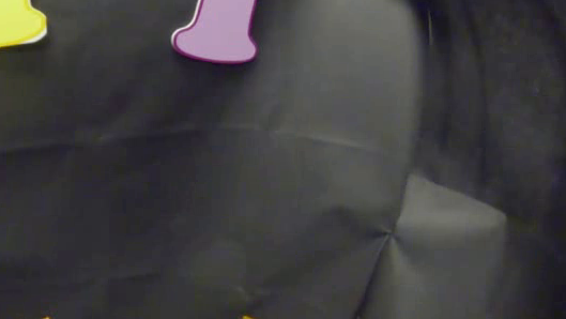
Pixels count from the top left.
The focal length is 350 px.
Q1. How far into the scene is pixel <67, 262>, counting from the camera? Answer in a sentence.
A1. The range from the camera to pixel <67, 262> is 50.6 cm.

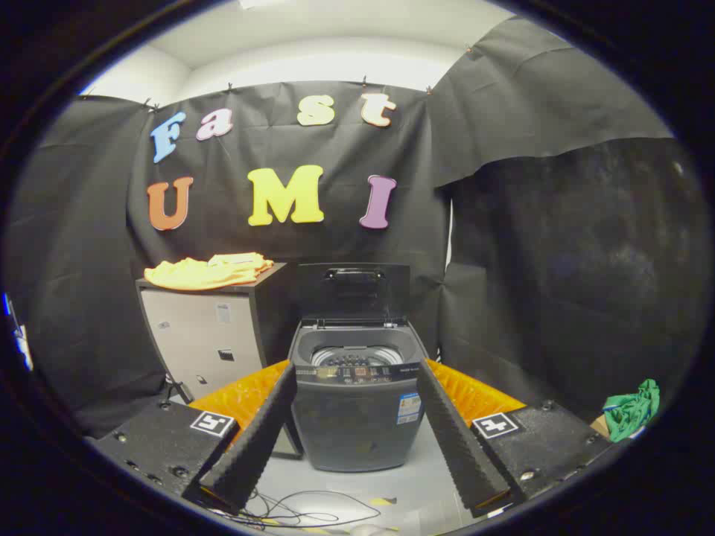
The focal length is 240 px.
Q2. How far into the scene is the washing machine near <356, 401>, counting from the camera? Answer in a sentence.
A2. The range from the camera to the washing machine near <356, 401> is 48.9 cm.

